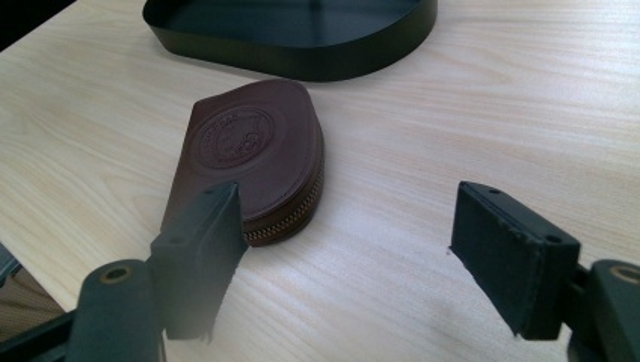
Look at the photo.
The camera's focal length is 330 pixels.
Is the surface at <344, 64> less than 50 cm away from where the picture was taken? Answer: yes
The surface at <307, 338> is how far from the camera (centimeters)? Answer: about 14 cm
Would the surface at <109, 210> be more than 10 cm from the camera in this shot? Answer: yes
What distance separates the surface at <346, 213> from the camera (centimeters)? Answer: about 17 cm
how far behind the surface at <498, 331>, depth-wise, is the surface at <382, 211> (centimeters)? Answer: about 4 cm
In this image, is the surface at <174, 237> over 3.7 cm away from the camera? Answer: yes
